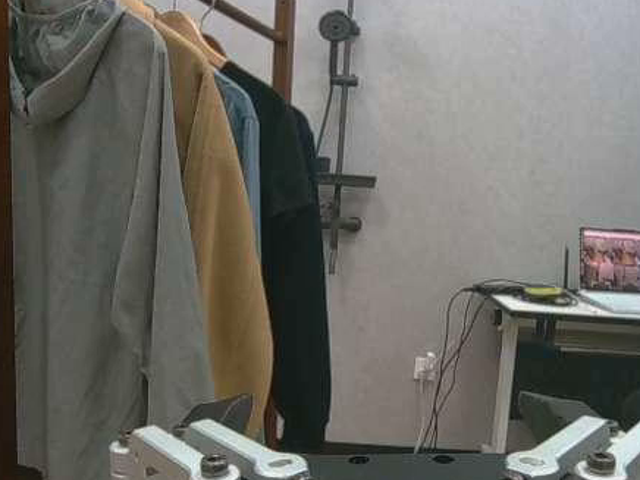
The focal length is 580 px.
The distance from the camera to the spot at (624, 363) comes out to 1.81 m.
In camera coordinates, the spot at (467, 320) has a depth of 2.24 m.
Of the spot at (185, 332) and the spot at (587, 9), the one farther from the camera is the spot at (587, 9).
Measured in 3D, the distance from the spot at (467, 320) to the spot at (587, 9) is 1.26 m.
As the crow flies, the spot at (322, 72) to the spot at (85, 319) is 1.69 m.
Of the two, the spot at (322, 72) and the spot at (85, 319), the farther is the spot at (322, 72).
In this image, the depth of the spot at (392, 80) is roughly 2.22 m.
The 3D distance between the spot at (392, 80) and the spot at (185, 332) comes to 1.74 m.
